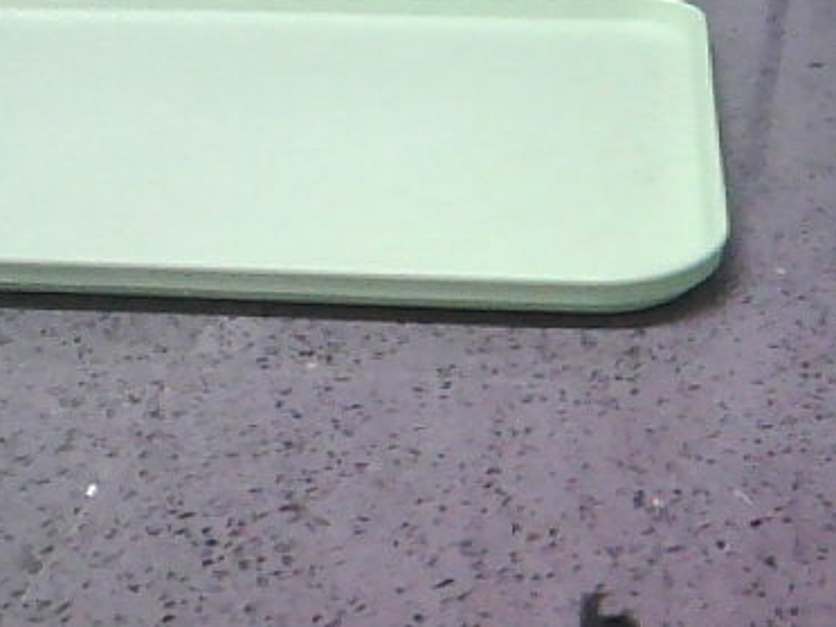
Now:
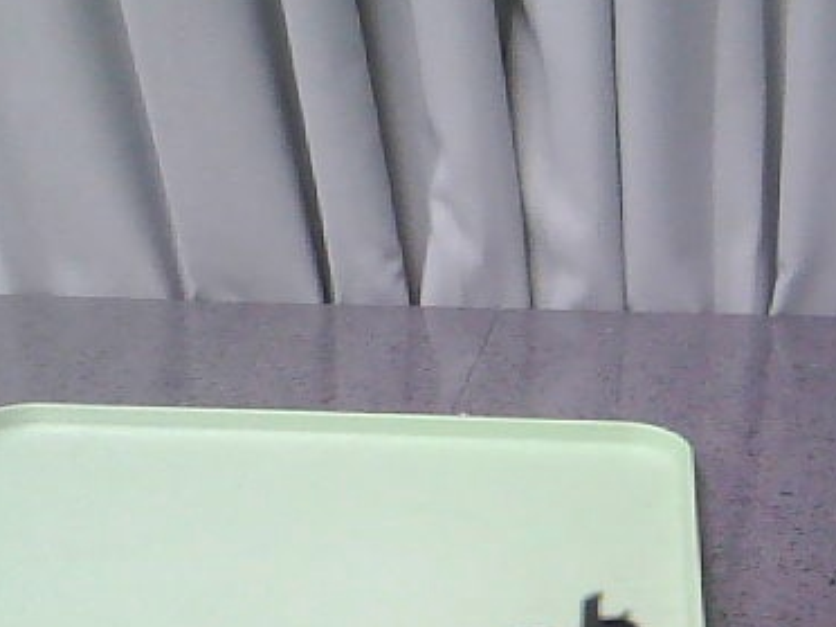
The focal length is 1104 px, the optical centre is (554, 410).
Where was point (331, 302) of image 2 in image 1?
out of view
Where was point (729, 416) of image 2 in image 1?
[748, 4]
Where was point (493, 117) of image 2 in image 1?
out of view
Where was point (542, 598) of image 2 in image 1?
[528, 150]
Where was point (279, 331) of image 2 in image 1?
out of view
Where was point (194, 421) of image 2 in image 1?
[121, 1]
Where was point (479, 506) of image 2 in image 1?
[455, 74]
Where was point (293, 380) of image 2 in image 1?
out of view
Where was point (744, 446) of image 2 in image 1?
[766, 26]
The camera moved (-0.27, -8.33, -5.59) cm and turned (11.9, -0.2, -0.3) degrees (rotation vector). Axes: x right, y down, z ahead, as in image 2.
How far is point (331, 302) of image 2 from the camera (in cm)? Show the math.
In image 1: out of view, so can't triangulate
Estimated depth ≈ 81.5 cm
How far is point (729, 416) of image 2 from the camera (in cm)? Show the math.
In image 1: (748, 4)
Lens distortion: small
Corrected for the turn = (748, 4) rotated by (-11.9, 0.2, 0.3) degrees = (743, 250)
Parallax in y = 250 - 416 = -166 px
Pixels from centre = 250 - 410 = -160 px
Depth = (focal length * move down - pixels from centre * move ahead) / parallax = (1104 * (-8.33) - (-160) * (-5.59)) / (-166) = (-9196.32 - 894.4) / (-166) = -10090.72 / (-166) = 60.8 cm
